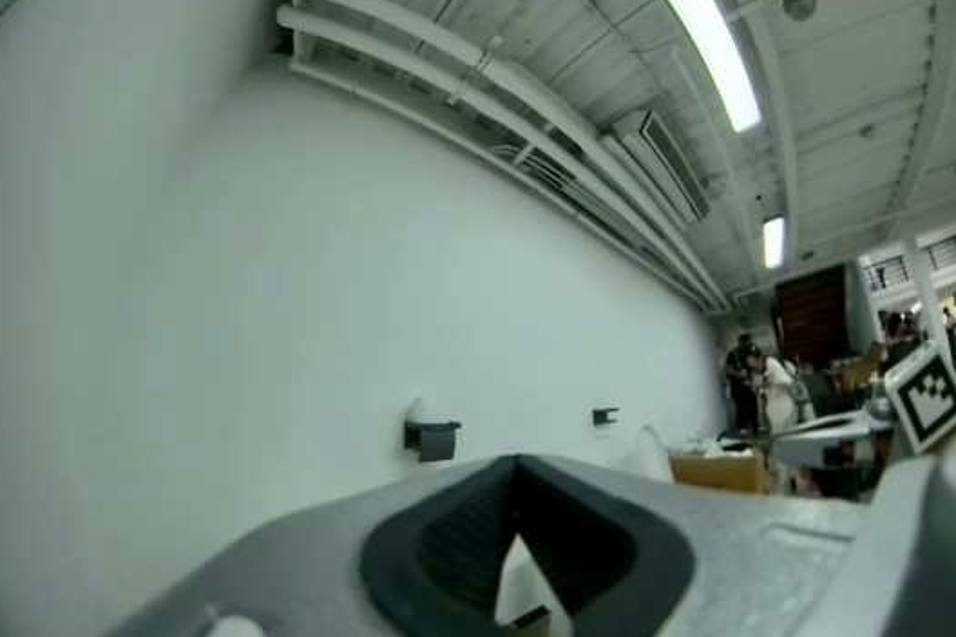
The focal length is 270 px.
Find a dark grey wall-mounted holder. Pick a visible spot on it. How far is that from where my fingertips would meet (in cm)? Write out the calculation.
Where the fingertips would meet: at (520, 447), depth ≈ 11.0 cm
Dark grey wall-mounted holder: at (431, 440), depth ≈ 100.8 cm
Ahead = object depth - fingertip depth = 100.8 - 11.0 = 89.8 cm
Right of the fingertips ≈ -28.5 cm
Down from the fingertips ≈ 41.7 cm
Straight-line distance = √(ahead² + right² + down²) = √(89.8² + (-28.5)² + 41.7²) = 103.0 cm
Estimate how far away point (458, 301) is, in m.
1.354
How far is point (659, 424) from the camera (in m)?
2.421
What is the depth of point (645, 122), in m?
1.457
